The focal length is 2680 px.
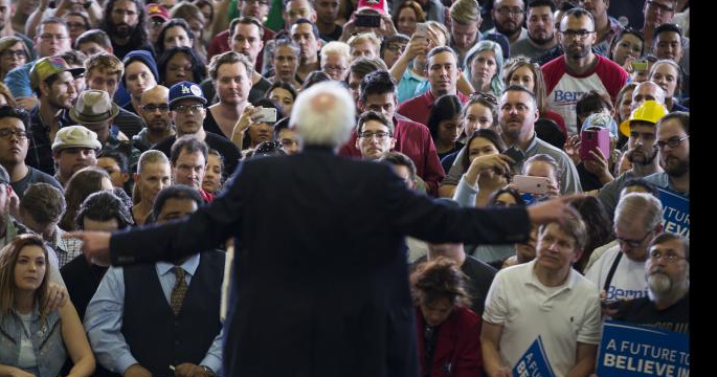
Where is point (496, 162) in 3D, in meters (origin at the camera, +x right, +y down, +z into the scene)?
(0.74, -0.14, 14.36)

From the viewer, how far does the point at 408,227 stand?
9937 mm

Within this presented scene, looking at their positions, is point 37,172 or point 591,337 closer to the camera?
point 591,337

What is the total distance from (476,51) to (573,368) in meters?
7.74

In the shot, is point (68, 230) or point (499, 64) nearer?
point (68, 230)

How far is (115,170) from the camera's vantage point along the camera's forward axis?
654 inches

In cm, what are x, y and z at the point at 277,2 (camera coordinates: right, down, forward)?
(-76, -174, 2508)

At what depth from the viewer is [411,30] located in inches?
903

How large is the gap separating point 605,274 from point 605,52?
9.71 m

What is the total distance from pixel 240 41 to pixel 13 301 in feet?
29.5

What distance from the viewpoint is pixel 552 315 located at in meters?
12.5

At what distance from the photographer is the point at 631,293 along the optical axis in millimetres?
12846

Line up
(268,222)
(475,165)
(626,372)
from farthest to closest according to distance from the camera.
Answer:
(475,165) > (626,372) > (268,222)

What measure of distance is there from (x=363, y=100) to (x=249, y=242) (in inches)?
291

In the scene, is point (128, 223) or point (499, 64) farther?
point (499, 64)

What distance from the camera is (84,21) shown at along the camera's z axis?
23.3 m

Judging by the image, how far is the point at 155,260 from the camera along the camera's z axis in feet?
33.1

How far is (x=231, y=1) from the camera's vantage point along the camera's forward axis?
24.8m

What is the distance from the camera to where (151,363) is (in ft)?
42.4

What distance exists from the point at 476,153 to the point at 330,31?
8291 mm

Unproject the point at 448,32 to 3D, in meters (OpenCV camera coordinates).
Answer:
(0.71, -1.23, 21.18)

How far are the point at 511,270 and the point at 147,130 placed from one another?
5852 mm

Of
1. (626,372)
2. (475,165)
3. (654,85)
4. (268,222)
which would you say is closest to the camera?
(268,222)
